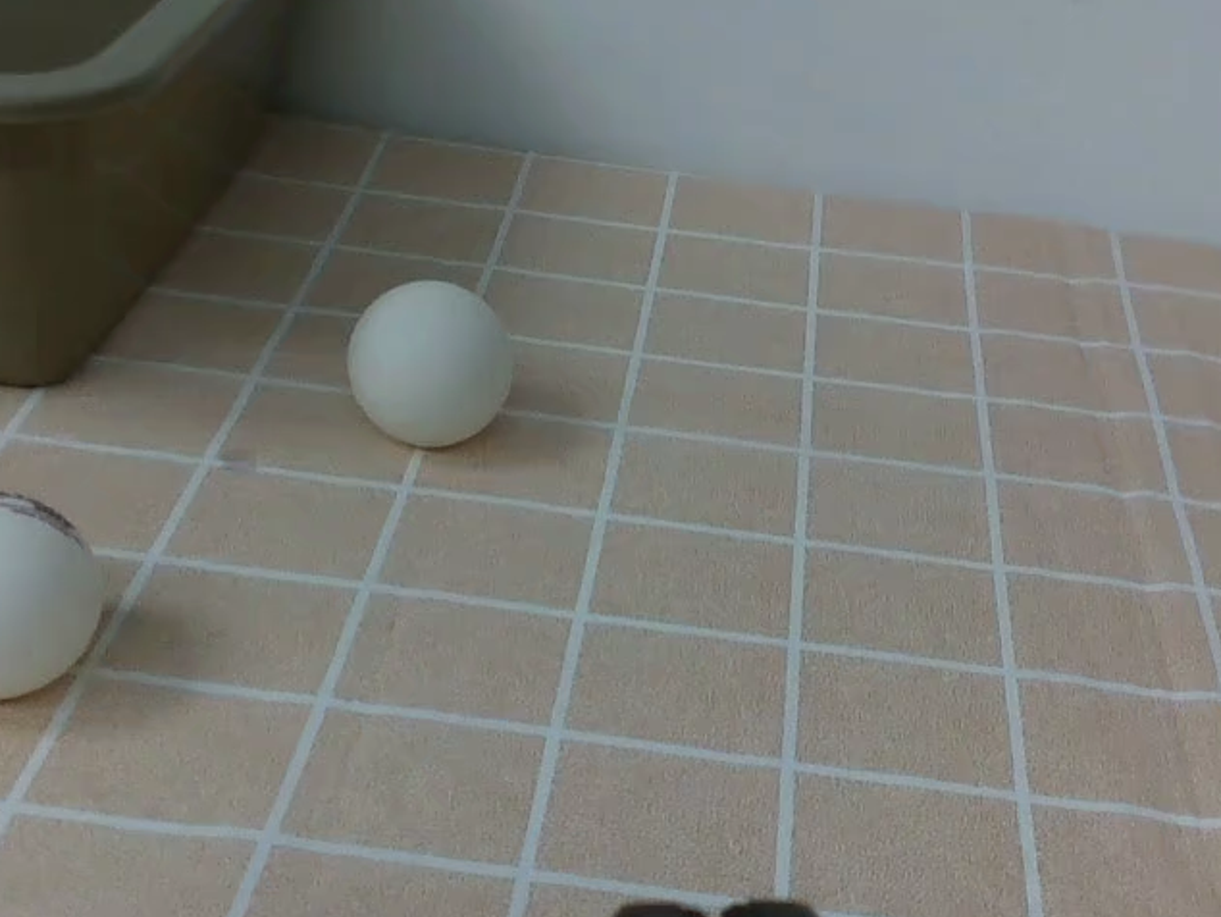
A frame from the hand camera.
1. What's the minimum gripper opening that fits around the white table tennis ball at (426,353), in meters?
Maybe 0.039 meters.
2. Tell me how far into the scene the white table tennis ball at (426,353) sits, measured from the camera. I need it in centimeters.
41.4 centimeters from the camera.
